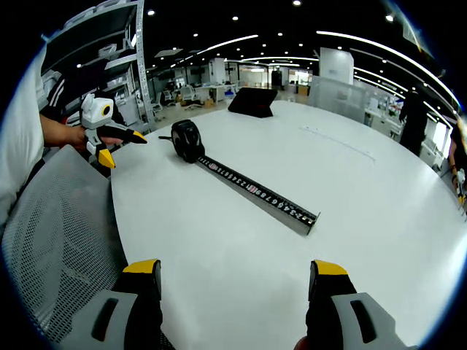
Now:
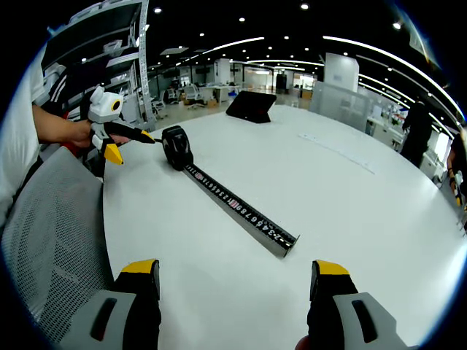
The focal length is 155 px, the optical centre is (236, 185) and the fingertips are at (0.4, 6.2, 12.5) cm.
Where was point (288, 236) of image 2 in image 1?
[309, 215]
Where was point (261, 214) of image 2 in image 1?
[281, 196]
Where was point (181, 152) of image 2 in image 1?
[193, 145]
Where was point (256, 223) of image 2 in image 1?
[277, 205]
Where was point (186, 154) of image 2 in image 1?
[197, 147]
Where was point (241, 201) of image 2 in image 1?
[260, 186]
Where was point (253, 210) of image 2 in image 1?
[273, 193]
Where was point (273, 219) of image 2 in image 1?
[291, 201]
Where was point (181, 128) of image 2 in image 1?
[191, 122]
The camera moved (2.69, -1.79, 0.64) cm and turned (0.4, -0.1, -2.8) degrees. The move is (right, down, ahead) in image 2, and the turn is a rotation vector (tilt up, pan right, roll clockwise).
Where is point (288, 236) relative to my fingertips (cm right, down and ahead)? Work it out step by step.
In image 1: (309, 215)
Lens distortion: too large to triangulate
Estimated depth ≈ 16.7 cm
Right of the camera ≈ 6.1 cm
Down from the camera ≈ 6.1 cm
Offset = (right, down, depth) - fingertips = (6.1, 6.1, 16.7) - (0.4, 6.2, 12.5) = (5.7, -0.1, 4.2) cm
Is that point where the fingertips would close? no
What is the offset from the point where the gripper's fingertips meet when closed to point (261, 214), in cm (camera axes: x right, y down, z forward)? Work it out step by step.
In image 1: (281, 196)
Lens distortion: small
With the camera's turn undone = (281, 196) rotated by (-0.4, 0.1, 2.8) degrees = (281, 199)
Disparity in x = 281 - 261 = 20 px
Pixels from centre = 281 - 236 = 45 px
Depth = (focal length * move right - pixels from centre * move ahead) / disparity = (155 * 2.69 - 45 * 0.64) / 20 = (416.95 - 28.8) / 20 = 388.15 / 20 = 19.4 cm
Right of the camera ≈ 3.3 cm
Down from the camera ≈ 3.7 cm
Offset = (right, down, depth) - fingertips = (3.3, 3.7, 19.4) - (0.4, 6.2, 12.5) = (2.9, -2.5, 6.9) cm
Is that point where the fingertips would close? no
